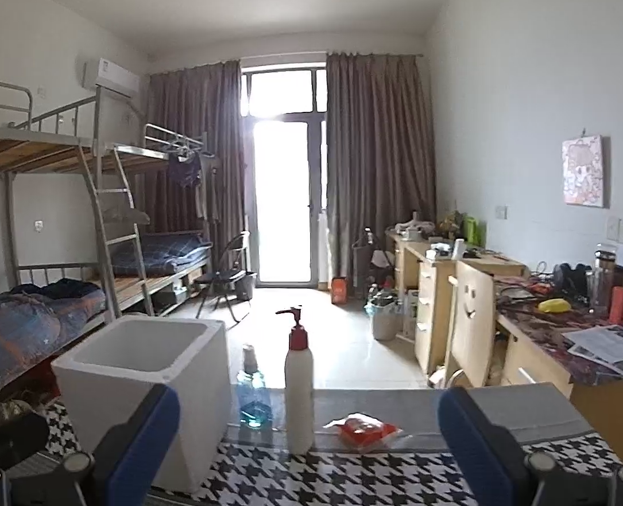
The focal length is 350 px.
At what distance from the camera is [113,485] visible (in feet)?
0.19

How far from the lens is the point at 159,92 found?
3707 millimetres

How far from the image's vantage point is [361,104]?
361.8 centimetres

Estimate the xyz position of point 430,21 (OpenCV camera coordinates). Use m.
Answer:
(1.285, -2.569, 3.077)

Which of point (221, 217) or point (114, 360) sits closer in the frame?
point (114, 360)

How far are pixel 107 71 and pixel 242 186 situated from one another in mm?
1979

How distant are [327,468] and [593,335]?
32.48 inches

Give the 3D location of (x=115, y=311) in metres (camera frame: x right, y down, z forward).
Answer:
(-1.091, 0.299, 1.720)

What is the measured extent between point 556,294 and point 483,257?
0.90m

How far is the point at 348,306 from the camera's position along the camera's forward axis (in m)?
3.39

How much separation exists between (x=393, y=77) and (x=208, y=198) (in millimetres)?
2466

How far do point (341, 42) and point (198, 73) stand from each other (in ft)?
5.53

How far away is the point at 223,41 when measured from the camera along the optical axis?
3.59 m

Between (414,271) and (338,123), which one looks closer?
(414,271)

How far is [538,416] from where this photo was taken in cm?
43.8

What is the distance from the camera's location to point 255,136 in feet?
12.83

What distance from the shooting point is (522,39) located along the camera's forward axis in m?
1.47

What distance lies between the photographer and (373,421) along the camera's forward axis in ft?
1.43

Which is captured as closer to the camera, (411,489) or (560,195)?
(411,489)

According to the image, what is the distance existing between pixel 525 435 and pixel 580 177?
1.30 m

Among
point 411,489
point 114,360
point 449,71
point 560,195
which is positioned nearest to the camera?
point 411,489

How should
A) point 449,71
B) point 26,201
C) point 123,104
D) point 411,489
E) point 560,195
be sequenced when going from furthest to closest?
point 123,104 > point 449,71 > point 26,201 > point 560,195 > point 411,489

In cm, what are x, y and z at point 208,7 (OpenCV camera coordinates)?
(-101.1, -251.9, 280.4)
